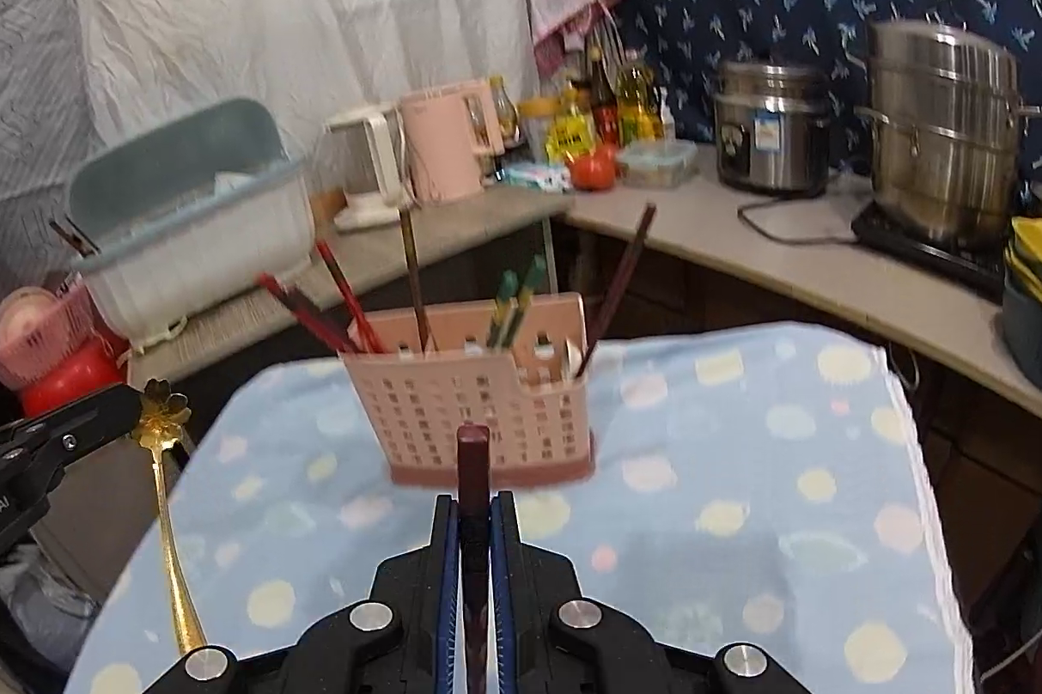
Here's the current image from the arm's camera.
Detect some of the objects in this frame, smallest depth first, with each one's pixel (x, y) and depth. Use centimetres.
1. red chopstick: [310, 319], 36.7 cm
2. pink plastic basket: [416, 406], 41.8 cm
3. white plastic storage box: [185, 216], 66.5 cm
4. pink electric kettle: [448, 129], 94.8 cm
5. white electric kettle: [376, 191], 97.4 cm

